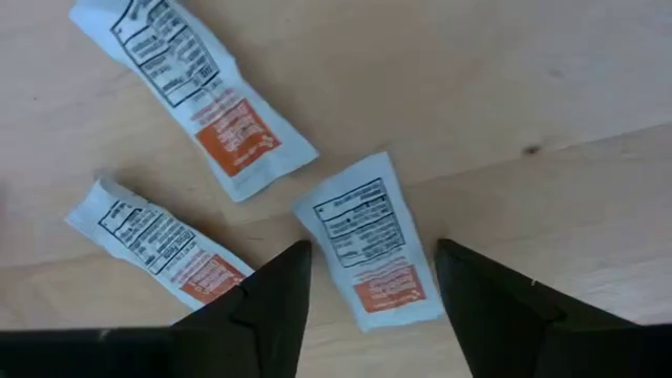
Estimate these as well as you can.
alignment offset from the tool axis to the small white packet at (127, 225) (meters; use signs: + is left and down)	+0.075, -0.011
